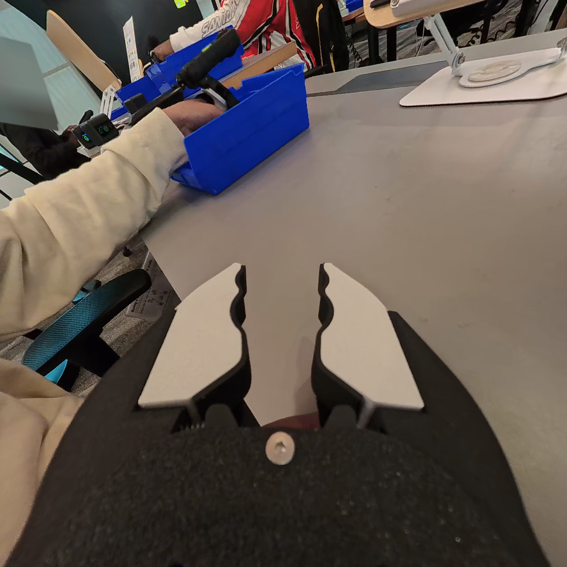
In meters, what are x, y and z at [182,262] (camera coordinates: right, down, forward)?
(-0.140, -0.029, 0.331)

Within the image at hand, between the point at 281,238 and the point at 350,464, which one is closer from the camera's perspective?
the point at 350,464

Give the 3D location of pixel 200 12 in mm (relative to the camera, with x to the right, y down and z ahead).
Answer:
(-1064, -3456, 3034)

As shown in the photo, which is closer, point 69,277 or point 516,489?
point 516,489

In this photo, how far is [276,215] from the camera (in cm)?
33.1

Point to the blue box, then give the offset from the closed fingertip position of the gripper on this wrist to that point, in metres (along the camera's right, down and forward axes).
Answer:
(245, 135), offset (-0.066, -0.253, 0.277)

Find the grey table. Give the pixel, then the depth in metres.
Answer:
[399,214], 0.250 metres

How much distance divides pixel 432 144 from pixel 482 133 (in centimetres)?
5.2

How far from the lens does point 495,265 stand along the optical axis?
18.1 centimetres

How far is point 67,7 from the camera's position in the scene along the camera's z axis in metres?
2.412

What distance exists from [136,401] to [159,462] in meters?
0.020

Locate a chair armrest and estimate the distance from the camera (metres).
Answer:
(101, 306), 0.391 metres

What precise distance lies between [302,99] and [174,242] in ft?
1.226

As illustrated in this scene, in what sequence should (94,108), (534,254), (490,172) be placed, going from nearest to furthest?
1. (534,254)
2. (490,172)
3. (94,108)

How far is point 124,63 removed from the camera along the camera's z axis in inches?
110.53

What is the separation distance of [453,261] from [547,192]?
110mm

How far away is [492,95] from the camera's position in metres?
0.333

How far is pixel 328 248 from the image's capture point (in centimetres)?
25.3

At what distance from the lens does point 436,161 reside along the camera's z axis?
0.288 metres

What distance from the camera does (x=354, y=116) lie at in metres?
0.463
